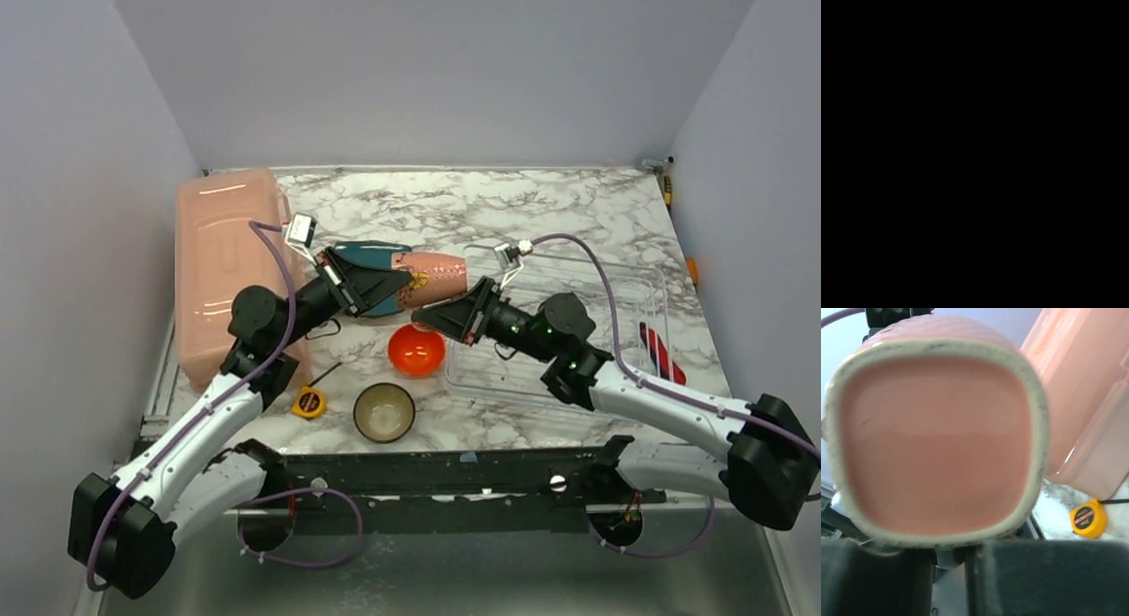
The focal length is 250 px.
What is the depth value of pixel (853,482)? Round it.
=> 2 inches from the camera.
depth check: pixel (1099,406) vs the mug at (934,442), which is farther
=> Pixel (1099,406) is more distant.
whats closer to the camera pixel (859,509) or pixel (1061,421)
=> Closer: pixel (859,509)
